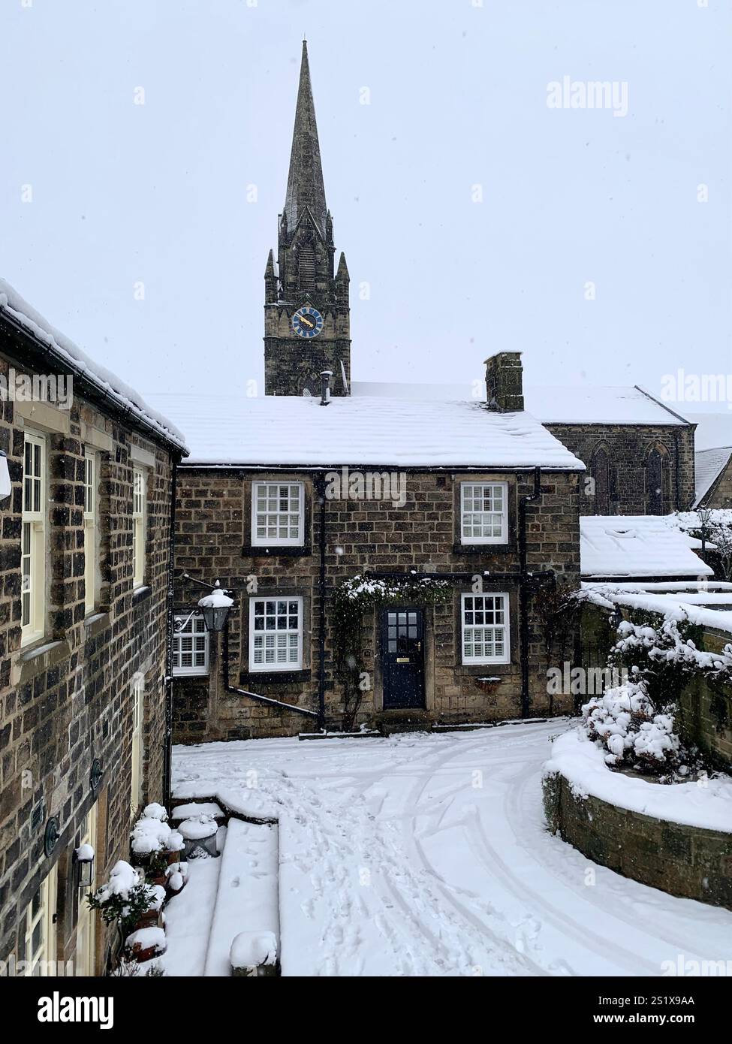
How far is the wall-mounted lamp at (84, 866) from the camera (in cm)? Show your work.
Edges: (83, 844), (83, 889)
True size ≈ 36.6 cm
Size in the image = 889 - 844 = 45 px
Focal length ≈ 630 px
Depth = focal length · true size / size in the image = 630 · 36.6 / 45 = 512.4 cm
